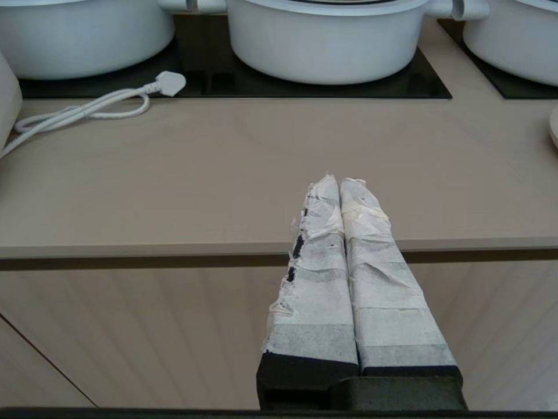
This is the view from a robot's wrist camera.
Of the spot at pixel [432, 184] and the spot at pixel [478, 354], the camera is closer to the spot at pixel [432, 184].
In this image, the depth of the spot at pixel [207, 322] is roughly four hundred fifty-nine millimetres.
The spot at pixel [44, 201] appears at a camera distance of four hundred sixteen millimetres.
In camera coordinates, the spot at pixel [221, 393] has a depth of six hundred twenty-three millimetres.
